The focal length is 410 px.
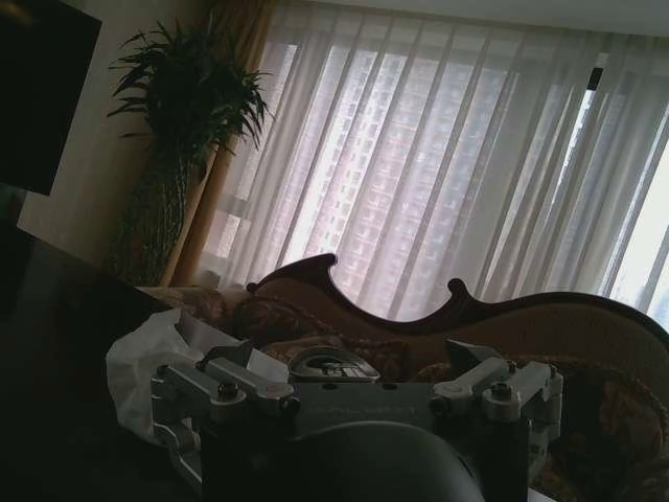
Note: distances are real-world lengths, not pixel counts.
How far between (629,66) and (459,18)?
2.888 ft

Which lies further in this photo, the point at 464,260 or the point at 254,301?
the point at 464,260

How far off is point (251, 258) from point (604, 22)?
2200 mm

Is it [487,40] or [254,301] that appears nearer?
[254,301]

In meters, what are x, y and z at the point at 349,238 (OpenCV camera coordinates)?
(0.117, -0.087, 2.417)

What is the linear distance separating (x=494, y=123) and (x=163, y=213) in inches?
75.38

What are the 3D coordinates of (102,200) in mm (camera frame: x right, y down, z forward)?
(-1484, -349, 2660)

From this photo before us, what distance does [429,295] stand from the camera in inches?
87.73

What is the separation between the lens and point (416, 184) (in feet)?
7.581

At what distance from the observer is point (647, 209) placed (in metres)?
1.926

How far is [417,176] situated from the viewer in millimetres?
2313

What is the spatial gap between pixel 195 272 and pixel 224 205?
1.624 feet

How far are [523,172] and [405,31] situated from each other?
109.5cm

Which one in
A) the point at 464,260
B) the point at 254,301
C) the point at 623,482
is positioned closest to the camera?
the point at 623,482

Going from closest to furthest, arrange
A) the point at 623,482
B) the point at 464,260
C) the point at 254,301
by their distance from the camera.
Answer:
the point at 623,482, the point at 254,301, the point at 464,260

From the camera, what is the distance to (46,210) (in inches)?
93.15

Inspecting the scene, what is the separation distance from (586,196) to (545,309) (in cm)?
90.1

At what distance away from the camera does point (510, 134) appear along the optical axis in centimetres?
216.2

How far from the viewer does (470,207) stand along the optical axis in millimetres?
2198

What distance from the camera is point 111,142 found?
2.575m

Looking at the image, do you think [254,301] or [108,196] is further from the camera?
[108,196]

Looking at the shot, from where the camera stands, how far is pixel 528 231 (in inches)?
82.30

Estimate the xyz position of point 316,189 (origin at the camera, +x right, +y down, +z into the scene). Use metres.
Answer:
(-0.084, -0.393, 2.527)
